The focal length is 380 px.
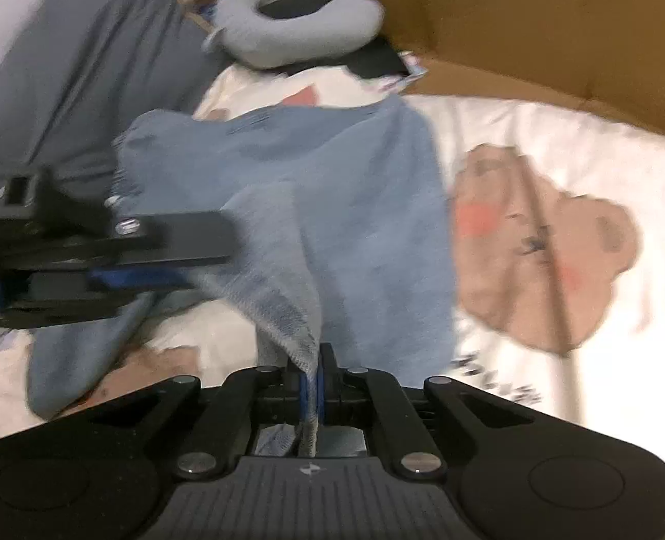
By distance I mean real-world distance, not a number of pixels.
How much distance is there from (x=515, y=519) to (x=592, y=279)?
0.24m

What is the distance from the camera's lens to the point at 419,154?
1.166ft

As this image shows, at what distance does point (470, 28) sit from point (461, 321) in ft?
1.44

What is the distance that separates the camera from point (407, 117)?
382 millimetres

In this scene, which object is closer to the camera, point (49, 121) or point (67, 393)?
point (67, 393)

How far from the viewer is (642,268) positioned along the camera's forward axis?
21.0 centimetres

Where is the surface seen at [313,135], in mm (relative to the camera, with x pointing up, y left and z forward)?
(158, 21, 431)

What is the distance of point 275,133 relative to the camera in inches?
17.57

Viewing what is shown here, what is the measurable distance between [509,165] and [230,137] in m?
0.35

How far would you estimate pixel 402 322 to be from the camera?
265 millimetres

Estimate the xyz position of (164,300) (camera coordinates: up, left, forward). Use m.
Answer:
(-0.030, 0.165, 0.351)

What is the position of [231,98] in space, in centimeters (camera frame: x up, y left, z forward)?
(27.5, 15.9, 55.3)

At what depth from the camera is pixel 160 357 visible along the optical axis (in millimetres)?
340

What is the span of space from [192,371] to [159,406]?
0.27m

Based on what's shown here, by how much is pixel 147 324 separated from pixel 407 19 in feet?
1.92

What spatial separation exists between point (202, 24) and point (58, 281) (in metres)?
0.62

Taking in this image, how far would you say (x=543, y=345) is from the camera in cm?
21.5

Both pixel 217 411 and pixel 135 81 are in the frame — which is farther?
pixel 135 81

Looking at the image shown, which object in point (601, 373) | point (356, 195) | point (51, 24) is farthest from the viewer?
point (51, 24)

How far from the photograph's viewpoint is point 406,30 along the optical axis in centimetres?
54.0

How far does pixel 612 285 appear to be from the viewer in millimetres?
215

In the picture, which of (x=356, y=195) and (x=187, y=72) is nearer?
(x=356, y=195)

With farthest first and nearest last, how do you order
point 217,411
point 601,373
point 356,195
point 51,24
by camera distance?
point 51,24 > point 356,195 > point 601,373 > point 217,411
